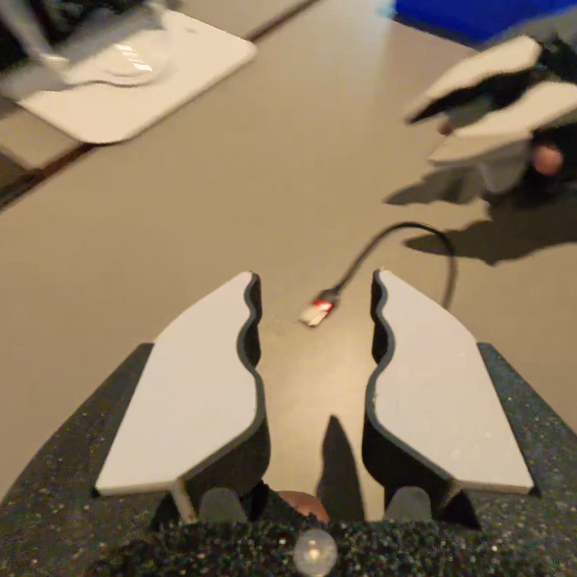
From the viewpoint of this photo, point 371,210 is 31 centimeters away.
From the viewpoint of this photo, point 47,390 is 24 centimeters away.
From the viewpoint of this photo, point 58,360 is 25 centimeters away.
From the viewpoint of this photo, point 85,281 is 28 centimeters away.
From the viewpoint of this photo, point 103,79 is 41 centimeters away.
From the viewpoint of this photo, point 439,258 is 28 centimeters away.
